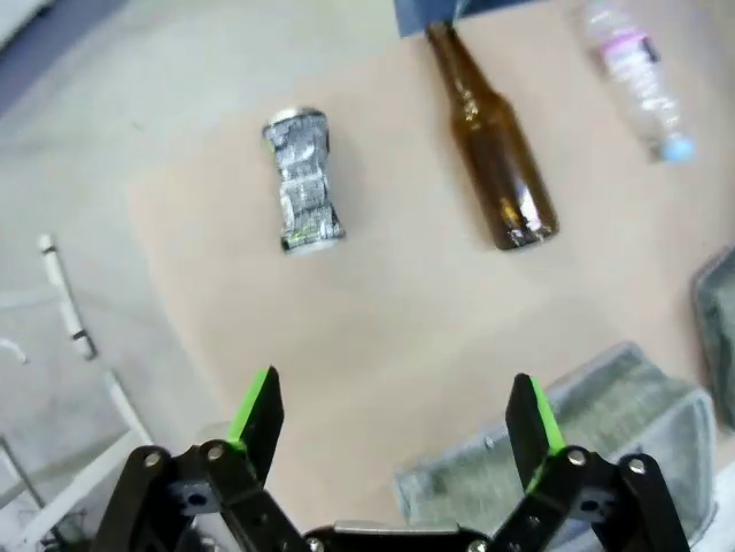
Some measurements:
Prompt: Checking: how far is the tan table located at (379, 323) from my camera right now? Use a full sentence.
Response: From the viewpoint of this photo, the tan table located at (379, 323) is 14.0in away.

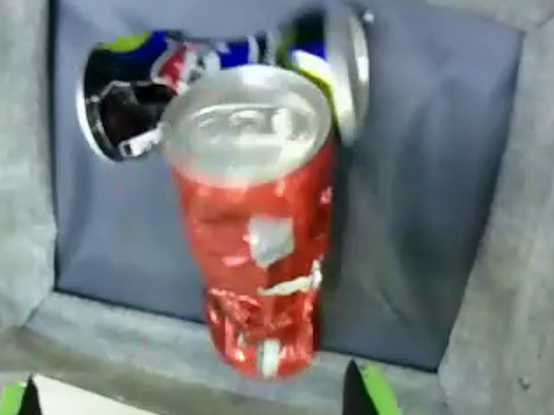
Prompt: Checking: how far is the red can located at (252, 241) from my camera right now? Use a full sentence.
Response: From the viewpoint of this photo, the red can located at (252, 241) is 9.2in away.

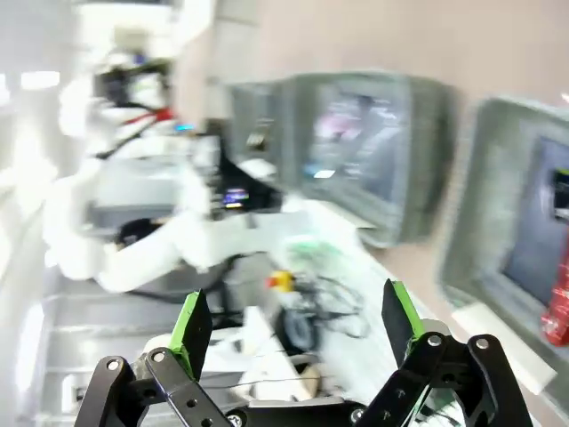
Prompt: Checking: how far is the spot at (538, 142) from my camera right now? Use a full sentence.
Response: From the viewpoint of this photo, the spot at (538, 142) is 10.0in away.

